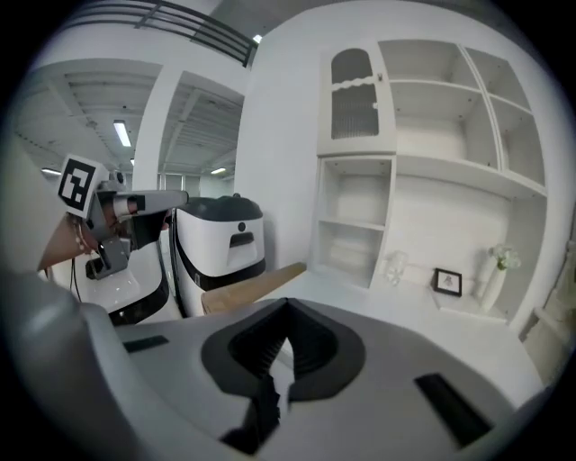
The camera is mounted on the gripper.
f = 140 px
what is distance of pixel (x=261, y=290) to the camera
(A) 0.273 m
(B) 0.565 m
(B)

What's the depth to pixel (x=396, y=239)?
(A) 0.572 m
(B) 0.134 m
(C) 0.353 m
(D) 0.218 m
(A)

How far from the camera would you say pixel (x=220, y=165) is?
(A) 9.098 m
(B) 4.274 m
(B)

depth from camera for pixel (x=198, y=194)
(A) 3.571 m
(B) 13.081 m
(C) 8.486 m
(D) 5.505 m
(D)

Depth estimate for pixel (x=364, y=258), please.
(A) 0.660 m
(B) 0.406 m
(A)

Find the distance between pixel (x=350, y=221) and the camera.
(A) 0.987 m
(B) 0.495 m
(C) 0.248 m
(B)

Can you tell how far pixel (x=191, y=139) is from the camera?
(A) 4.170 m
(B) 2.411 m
(B)

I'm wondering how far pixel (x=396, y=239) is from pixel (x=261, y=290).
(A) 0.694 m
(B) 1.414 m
(A)

